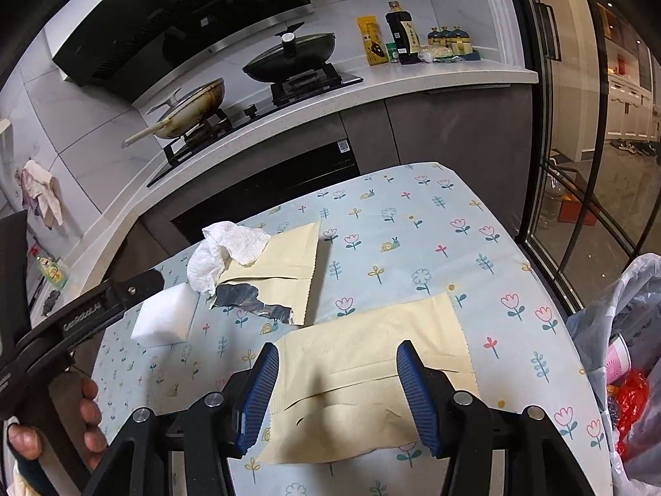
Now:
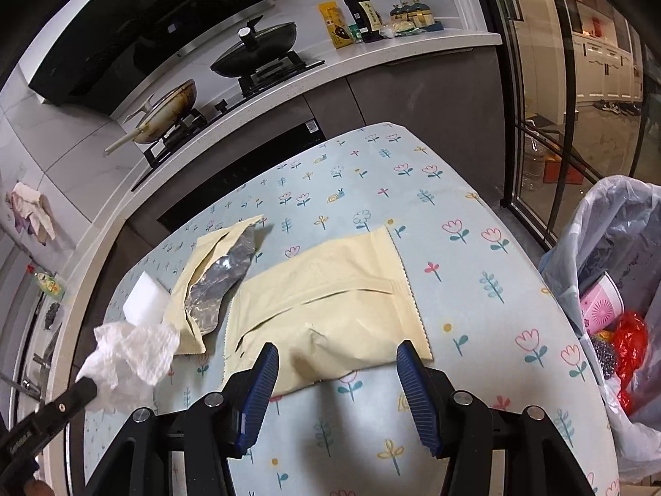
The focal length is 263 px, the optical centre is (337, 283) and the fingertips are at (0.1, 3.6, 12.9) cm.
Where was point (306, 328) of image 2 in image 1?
[381, 409]
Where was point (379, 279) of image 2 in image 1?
[446, 355]
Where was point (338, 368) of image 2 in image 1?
[401, 440]
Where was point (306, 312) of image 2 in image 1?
[379, 388]
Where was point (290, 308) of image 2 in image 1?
[360, 382]
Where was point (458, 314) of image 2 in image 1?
[511, 391]
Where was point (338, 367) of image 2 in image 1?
[401, 439]
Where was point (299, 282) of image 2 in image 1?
[367, 350]
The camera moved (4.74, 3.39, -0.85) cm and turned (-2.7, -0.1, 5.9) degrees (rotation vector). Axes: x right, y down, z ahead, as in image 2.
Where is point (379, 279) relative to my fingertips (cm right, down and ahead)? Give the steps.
Match in image 1: (446, 355)
Lens distortion: too large to triangulate
Estimated depth ≈ 16.1 cm
Right of the camera = (x − centre x) × depth / focal length = (379 − 337) × 16.1 / 263 = 2.6 cm
Down from the camera = (y − centre y) × depth / focal length = (279 − 283) × 16.1 / 263 = -0.2 cm
From the fingertips = (right, down, depth) − fingertips = (2.6, -0.2, 16.1) − (0.1, 3.6, 12.9) = (2.5, -3.8, 3.2) cm
Is that point where the fingertips would close? no
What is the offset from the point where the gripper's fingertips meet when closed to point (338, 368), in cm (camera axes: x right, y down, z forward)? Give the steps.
Match in image 1: (401, 440)
Lens distortion: too large to triangulate
Estimated depth ≈ 14.5 cm
Right of the camera ≈ 0.1 cm
Down from the camera ≈ 4.9 cm
From the fingertips = (right, down, depth) − fingertips = (0.1, 4.9, 14.5) − (0.1, 3.6, 12.9) = (0.0, 1.3, 1.6) cm
Is that point where the fingertips would close? maybe
